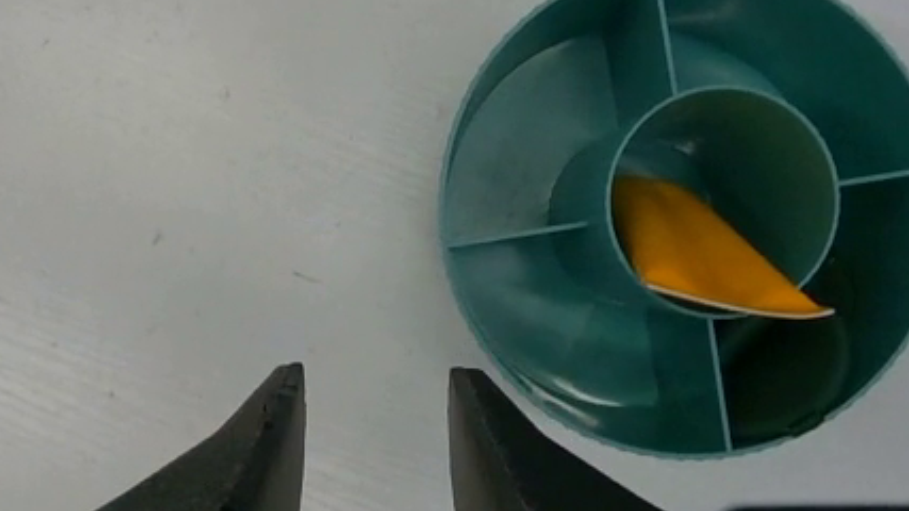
Should the gripper head left in the camera's view if it wants to get sideways closer to the orange wedge? No.
To slide the orange wedge to the horizontal centre of the photo, which way should it move, left or right? Left.
